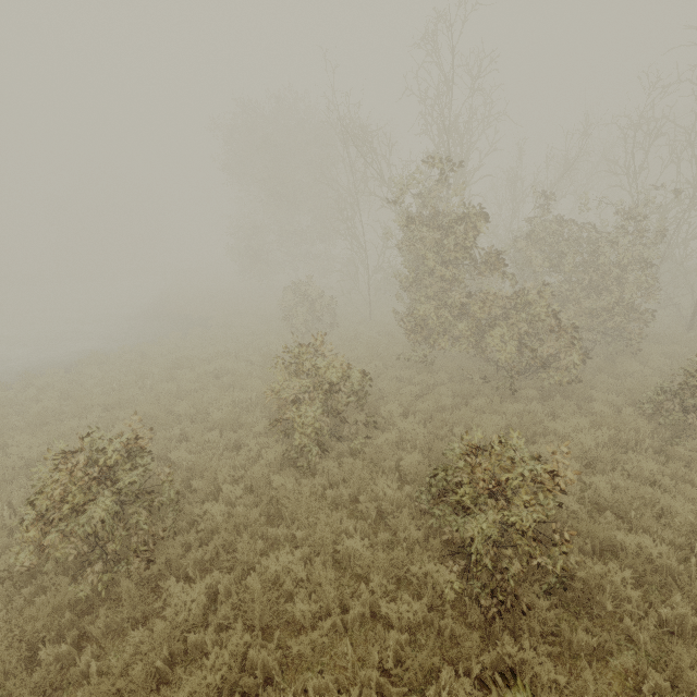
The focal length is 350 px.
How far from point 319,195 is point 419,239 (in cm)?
1834

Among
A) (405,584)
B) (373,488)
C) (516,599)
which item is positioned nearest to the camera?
(516,599)

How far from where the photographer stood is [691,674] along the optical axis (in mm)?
3660

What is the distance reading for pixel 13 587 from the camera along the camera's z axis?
5.30 metres

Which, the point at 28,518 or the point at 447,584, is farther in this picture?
the point at 28,518

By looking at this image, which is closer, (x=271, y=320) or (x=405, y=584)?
(x=405, y=584)

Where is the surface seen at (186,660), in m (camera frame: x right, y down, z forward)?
(-1.98, 3.82, 4.26)

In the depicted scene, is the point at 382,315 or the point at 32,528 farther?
the point at 382,315

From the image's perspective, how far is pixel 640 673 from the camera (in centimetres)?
386

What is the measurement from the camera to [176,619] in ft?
13.8

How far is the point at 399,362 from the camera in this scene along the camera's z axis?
1266 centimetres

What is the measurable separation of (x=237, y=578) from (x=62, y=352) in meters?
18.2

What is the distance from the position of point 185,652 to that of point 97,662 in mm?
962

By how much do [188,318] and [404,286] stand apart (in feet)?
56.2

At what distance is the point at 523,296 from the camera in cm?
927

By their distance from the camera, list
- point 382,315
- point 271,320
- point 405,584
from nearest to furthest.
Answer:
1. point 405,584
2. point 382,315
3. point 271,320

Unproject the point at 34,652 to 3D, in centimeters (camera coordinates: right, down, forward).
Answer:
(-399, 387, 443)

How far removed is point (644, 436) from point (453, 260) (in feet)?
22.2

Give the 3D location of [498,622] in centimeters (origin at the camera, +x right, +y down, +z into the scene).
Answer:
(173, 317, 404)

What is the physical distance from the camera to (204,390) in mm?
11172

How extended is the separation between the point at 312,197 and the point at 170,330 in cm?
1434

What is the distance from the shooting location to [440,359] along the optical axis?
43.3 feet

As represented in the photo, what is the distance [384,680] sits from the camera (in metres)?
3.72
